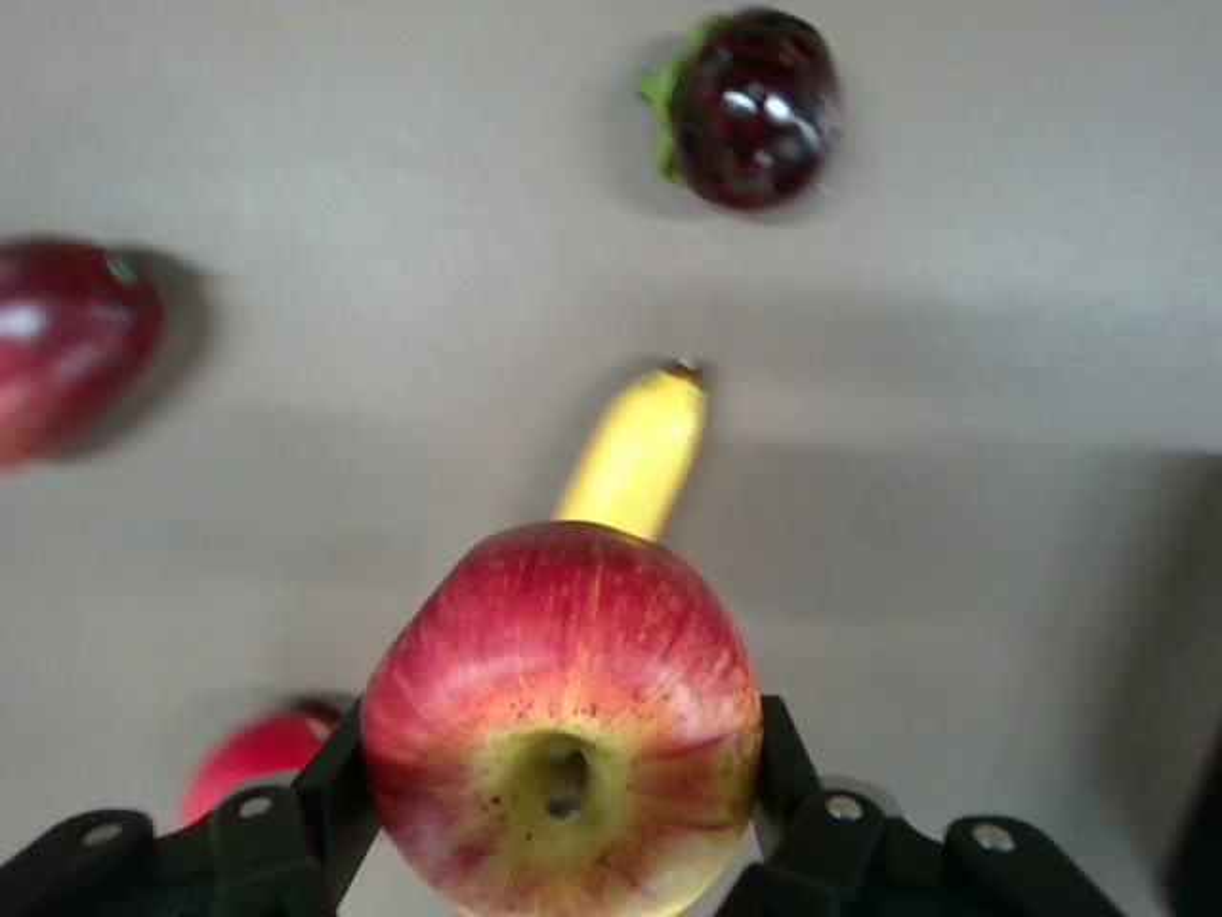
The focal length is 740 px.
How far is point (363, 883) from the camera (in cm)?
36.5
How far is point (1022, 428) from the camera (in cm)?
30.1
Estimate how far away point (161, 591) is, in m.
0.328
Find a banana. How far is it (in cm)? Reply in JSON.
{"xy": [634, 453], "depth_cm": 26.9}
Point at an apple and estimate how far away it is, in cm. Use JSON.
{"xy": [562, 717], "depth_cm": 11.7}
